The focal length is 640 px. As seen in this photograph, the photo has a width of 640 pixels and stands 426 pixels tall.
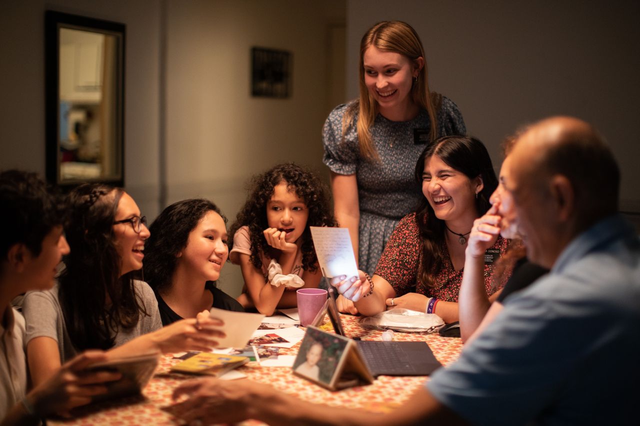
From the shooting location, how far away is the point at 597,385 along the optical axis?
103 cm

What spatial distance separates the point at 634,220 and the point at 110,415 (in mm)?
3393

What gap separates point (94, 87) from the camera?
169 inches

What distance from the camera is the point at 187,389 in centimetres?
143

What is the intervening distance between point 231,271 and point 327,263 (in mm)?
3321

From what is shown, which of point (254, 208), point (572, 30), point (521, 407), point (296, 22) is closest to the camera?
point (521, 407)

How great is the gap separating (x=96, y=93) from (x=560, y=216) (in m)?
3.84

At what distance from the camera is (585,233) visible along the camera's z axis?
1.07m

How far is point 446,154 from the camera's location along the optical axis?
2.56 metres

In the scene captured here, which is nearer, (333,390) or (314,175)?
(333,390)

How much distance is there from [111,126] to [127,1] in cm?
91

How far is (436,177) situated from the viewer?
2574 mm

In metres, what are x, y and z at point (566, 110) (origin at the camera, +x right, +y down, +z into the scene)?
(1.53, -0.64, 3.98)

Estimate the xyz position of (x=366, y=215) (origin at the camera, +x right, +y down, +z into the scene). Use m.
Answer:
(0.23, 0.01, 3.13)

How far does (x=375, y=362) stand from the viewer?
1.80 m

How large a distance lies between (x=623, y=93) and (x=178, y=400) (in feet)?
11.0

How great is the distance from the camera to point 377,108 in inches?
120

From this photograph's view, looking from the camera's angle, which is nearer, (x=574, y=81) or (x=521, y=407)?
(x=521, y=407)

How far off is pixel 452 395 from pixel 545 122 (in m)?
0.51

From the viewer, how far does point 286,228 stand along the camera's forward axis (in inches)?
105

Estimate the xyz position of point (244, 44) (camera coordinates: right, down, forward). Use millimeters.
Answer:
(-689, -1538, 5812)

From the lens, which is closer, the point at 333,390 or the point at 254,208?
the point at 333,390

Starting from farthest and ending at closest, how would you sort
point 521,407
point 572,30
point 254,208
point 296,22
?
point 296,22 → point 572,30 → point 254,208 → point 521,407
